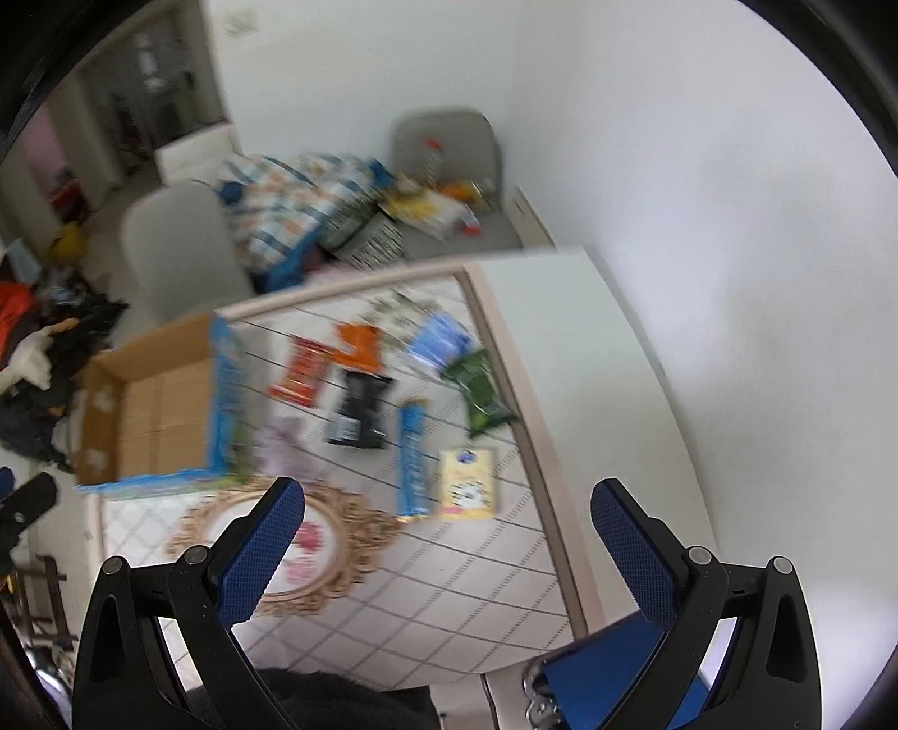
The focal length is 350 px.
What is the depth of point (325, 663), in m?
0.326
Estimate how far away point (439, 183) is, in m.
1.086
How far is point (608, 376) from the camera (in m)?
0.541
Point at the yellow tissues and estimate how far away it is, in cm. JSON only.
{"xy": [467, 482], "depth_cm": 41.2}
